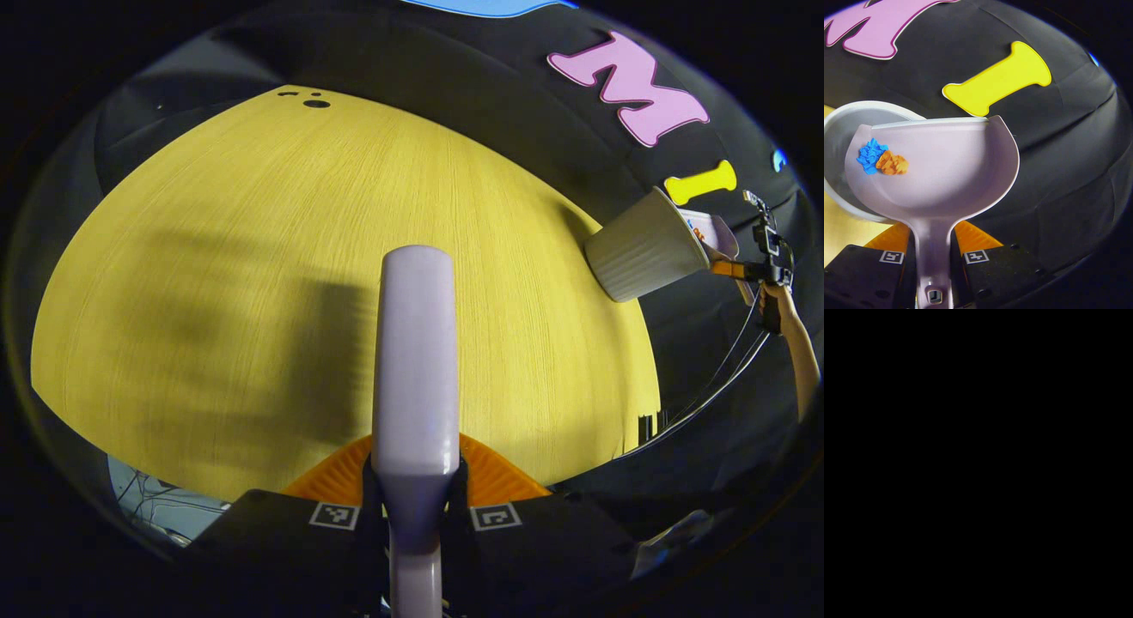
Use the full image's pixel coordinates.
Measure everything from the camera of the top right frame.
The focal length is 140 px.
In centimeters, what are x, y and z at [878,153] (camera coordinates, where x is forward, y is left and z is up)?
(14.0, 12.5, 0.3)

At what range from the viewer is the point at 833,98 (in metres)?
0.222

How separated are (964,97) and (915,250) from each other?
349 millimetres

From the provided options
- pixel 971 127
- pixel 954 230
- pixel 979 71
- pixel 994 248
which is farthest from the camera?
pixel 979 71

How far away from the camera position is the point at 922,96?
31.2 centimetres

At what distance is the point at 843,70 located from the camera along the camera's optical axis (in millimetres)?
166

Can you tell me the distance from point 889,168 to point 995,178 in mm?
131

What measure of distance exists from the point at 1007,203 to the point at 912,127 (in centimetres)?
52.8

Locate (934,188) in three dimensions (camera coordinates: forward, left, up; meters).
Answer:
(0.153, 0.051, -0.046)

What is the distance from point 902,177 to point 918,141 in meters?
0.058

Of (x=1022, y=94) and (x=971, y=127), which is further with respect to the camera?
(x=1022, y=94)

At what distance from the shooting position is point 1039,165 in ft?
1.582

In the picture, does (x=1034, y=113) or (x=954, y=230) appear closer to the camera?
(x=954, y=230)

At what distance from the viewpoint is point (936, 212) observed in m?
0.131

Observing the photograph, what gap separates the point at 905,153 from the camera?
15.7cm

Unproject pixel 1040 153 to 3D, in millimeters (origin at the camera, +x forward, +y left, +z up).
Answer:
(456, -227, 7)

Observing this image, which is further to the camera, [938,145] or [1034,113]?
[1034,113]

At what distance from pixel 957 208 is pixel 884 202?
84 millimetres

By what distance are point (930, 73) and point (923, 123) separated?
0.195 metres

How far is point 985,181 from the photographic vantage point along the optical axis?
0.549 ft

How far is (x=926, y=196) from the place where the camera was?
0.478 feet

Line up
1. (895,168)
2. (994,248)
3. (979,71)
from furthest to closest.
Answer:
(979,71) → (895,168) → (994,248)

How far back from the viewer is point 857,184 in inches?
4.05
